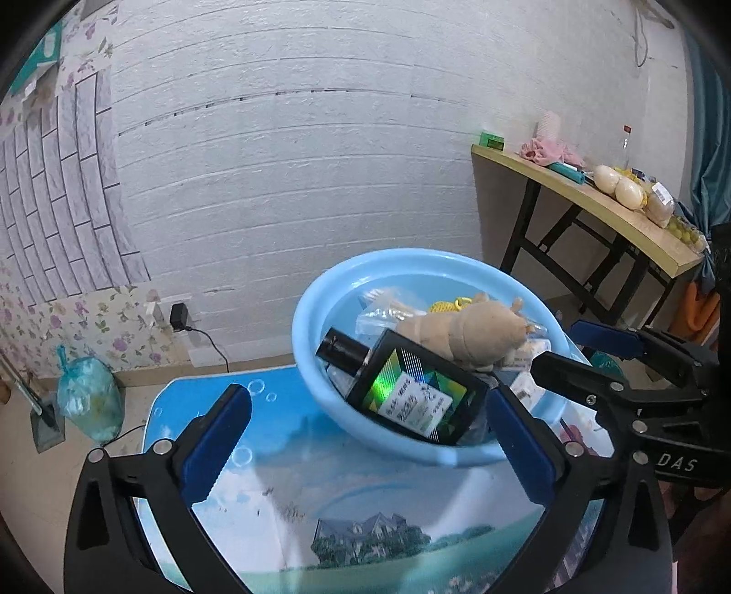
Question: More than 300 millimeters between the camera and the green shiny label at pixel x=411, y=397? Return JSON.
Answer: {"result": false}

Question: The plugged-in charger at pixel x=178, y=315 and the light blue basin at pixel x=301, y=329: distance in millimeters? Return JSON.
Answer: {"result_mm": 627}

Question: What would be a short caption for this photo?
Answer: Gripper reaching toward a filled basin

Question: the plugged-in charger at pixel x=178, y=315 vs the spot at x=472, y=527, which is further away
Return JSON.
Answer: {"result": "plugged-in charger at pixel x=178, y=315"}

Question: Is the beige plush toy at pixel x=475, y=333 nearer to the point the photo was taken from than the wooden side table at pixel x=594, y=201? Return JSON.
Answer: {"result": true}

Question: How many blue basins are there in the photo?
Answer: One

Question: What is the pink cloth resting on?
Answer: The pink cloth is on the wooden table with black legs.

